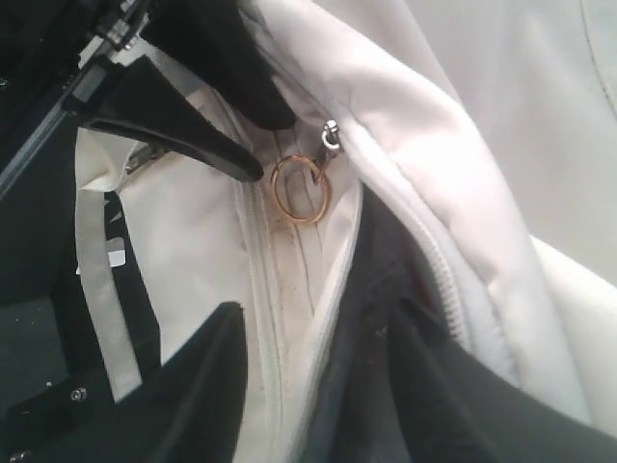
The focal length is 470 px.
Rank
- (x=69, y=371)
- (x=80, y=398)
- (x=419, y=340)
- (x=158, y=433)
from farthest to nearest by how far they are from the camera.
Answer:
(x=69, y=371) > (x=80, y=398) > (x=419, y=340) > (x=158, y=433)

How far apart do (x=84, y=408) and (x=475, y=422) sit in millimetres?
302

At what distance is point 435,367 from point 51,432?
28.8cm

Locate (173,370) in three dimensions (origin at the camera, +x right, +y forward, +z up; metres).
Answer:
(-0.024, 0.086, -0.029)

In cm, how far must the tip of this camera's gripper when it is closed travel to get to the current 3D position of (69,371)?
38.7

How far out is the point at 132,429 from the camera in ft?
0.22

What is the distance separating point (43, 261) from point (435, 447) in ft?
1.41

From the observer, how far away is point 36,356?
0.42m

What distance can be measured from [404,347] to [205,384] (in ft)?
0.14

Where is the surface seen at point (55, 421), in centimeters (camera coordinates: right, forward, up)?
(-15.4, 29.4, -12.9)

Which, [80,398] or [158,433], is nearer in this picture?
[158,433]

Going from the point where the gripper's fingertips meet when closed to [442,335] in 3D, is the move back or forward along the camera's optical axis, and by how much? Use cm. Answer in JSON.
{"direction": "back", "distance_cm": 2.4}

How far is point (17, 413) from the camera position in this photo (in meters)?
0.29

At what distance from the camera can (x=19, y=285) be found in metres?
0.42

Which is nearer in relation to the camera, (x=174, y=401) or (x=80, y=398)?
(x=174, y=401)

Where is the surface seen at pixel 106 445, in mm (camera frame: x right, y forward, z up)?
(-27, 64, -31)

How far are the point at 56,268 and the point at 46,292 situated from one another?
0.090 feet

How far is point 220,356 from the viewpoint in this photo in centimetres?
9.3

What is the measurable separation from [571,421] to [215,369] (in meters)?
0.06

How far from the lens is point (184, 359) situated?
0.09 meters

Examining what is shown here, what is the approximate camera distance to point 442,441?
7.7cm

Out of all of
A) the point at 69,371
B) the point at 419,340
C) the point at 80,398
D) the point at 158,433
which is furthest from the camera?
the point at 69,371

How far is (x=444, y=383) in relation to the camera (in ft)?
0.26

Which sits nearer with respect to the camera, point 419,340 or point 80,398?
point 419,340

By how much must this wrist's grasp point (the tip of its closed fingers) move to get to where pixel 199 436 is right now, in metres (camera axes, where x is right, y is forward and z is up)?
(-0.019, -0.043, -0.003)

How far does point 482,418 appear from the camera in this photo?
0.07 meters
